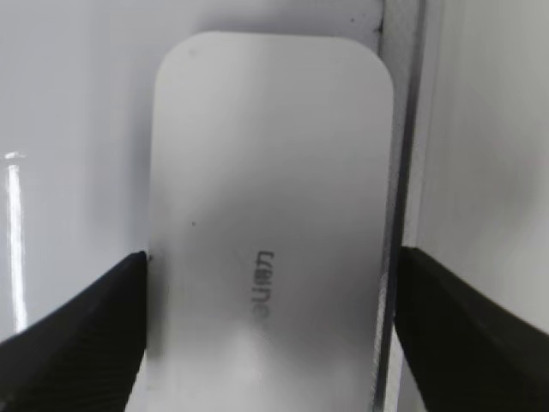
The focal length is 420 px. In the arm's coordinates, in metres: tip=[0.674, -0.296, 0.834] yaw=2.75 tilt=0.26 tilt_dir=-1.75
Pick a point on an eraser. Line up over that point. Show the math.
Eraser: at (270, 215)
Where the gripper would land: (272, 278)
Offset right in the picture ≈ 0.000 m
Offset up in the picture ≈ 0.021 m
Picture right, in the arm's axes = (cos(yaw), sin(yaw)) = (cos(2.75), sin(2.75)) = (-0.924, 0.382)
Picture up, in the arm's axes = (-sin(yaw), cos(yaw)) = (-0.382, -0.924)
Move = offset right · picture right + offset up · picture up = 0.000 · (-0.924, 0.382) + 0.021 · (-0.382, -0.924) = (-0.008, -0.019) m
Goal = tip + move = (0.674, -0.296) + (-0.008, -0.019) = (0.666, -0.315) m
Distance to move = √((-0.008)² + (-0.019)²) = 0.021 m
Lined up before the move (within 0.02 m)? 0.021 ≥ 0.02, so no
